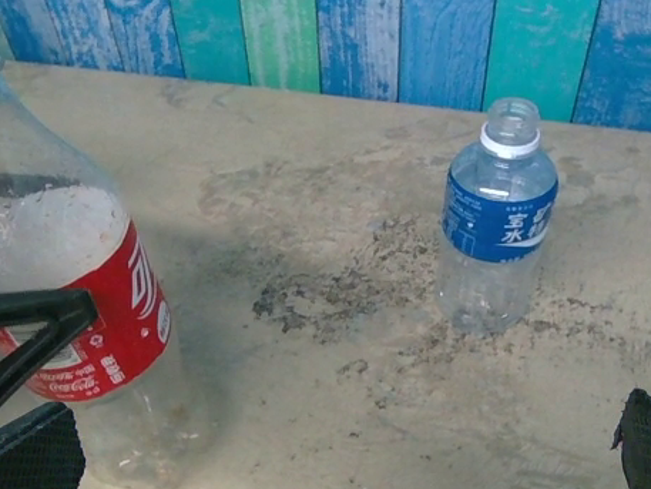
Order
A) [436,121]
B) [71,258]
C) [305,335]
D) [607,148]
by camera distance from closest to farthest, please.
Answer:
[71,258], [305,335], [607,148], [436,121]

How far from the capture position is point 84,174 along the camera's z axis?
21.3cm

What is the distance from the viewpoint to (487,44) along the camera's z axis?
22.37 inches

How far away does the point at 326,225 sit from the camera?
1.572 feet

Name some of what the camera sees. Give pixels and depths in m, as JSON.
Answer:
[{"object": "short blue-label bottle", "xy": [499, 220], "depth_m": 0.310}, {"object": "red label", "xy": [128, 328], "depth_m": 0.236}]

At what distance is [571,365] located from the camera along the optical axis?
35.8 cm

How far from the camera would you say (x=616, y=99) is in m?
0.56

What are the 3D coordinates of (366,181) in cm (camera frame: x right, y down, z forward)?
(3.9, -5.8, 52.0)

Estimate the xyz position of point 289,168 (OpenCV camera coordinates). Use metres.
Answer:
(-0.034, -0.074, 0.545)

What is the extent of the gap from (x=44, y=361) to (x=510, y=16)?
518 millimetres

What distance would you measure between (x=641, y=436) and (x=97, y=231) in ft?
0.62

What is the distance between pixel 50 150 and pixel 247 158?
0.36 meters

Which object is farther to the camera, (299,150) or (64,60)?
(64,60)

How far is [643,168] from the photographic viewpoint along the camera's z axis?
1.654ft

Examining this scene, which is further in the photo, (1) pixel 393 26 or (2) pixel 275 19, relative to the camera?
(2) pixel 275 19

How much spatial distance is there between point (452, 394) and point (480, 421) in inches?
0.94

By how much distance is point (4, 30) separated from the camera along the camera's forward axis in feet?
2.58

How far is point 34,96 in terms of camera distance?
705 mm
